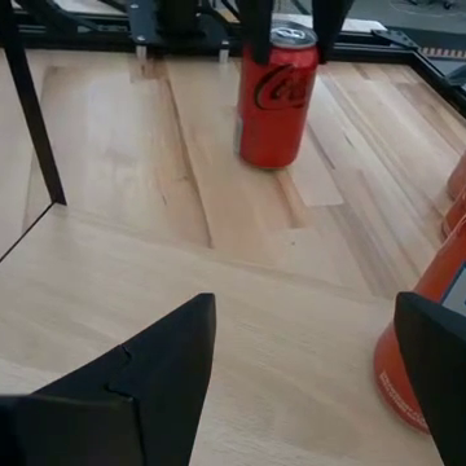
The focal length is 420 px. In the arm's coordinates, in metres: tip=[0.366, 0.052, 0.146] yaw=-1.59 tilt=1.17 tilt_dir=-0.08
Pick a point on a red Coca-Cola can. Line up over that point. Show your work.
Red Coca-Cola can: at (276, 83)
Spot straight below the gripper: below the picture
Gap right in the picture ≈ 0.001 m
Gap up in the picture ≈ 0.278 m
Picture right, in the arm's axes = (cos(yaw), sin(yaw)) = (cos(-1.59), sin(-1.59)) = (-0.019, -1.000)
Picture up, in the arm's axes = (-sin(yaw), cos(yaw)) = (1.000, -0.019)
Move = gap right · picture right + gap up · picture up = 0.001 · (-0.019, -1.000) + 0.278 · (1.000, -0.019) = (0.278, -0.006) m
Target = tip + move = (0.366, 0.052) + (0.278, -0.006) = (0.644, 0.046) m
Length of the move = √(0.278² + (-0.006)²) = 0.278 m
Lined up before the move (within 0.02 m)? 0.278 ≥ 0.02, so no
